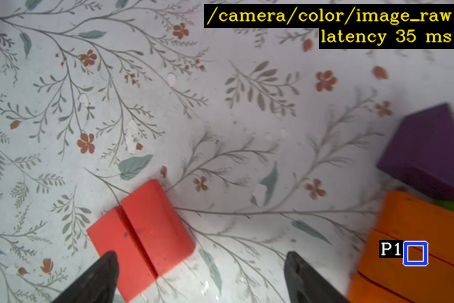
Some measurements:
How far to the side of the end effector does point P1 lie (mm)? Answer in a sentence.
The left/right displacement of point P1 relative to the tool tip is 135 millimeters to the right.
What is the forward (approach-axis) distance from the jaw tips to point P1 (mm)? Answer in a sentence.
The approach-axis offset between the TCP and point P1 is 19 millimeters.
